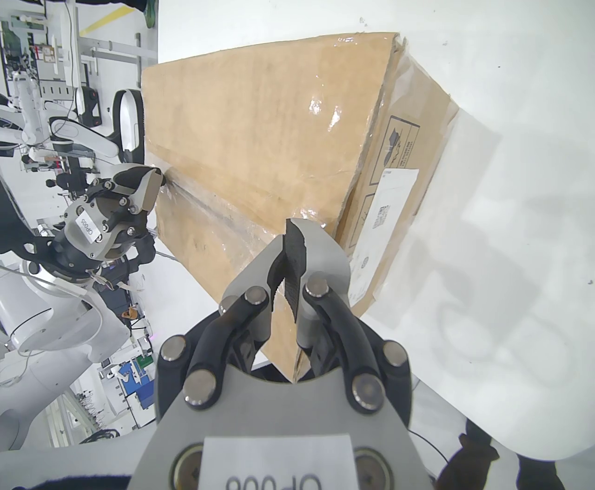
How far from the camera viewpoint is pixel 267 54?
4.63 inches

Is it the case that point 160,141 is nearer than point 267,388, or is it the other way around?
point 267,388

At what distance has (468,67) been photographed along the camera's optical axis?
0.172 meters

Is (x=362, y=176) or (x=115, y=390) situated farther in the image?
(x=115, y=390)

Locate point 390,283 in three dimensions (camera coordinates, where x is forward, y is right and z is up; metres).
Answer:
(0.279, 0.128, -0.056)

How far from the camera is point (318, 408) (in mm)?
55

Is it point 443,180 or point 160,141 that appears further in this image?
point 160,141

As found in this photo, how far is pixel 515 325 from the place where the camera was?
7.65 inches

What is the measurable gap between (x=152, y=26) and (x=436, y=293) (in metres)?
2.640

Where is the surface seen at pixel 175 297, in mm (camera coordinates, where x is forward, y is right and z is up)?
(2755, -1414, -723)

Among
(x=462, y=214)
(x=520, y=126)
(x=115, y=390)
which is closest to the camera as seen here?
(x=520, y=126)

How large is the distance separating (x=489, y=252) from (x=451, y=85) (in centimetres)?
15.6

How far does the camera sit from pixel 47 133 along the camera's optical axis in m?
1.358

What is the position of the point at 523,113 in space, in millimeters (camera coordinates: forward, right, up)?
(156, 185, 99)

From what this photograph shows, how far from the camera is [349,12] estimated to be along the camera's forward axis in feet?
0.732

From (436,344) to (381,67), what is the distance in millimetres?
291

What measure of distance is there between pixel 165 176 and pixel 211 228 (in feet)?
0.368

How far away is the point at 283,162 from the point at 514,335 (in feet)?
0.877

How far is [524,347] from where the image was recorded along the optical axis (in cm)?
19.1

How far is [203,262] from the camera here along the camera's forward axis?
0.249 metres

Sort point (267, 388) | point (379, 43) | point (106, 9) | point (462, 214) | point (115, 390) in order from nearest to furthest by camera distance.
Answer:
point (267, 388)
point (379, 43)
point (462, 214)
point (106, 9)
point (115, 390)

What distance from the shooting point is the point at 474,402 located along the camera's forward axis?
0.234 m

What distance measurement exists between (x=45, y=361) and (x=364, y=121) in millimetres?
591
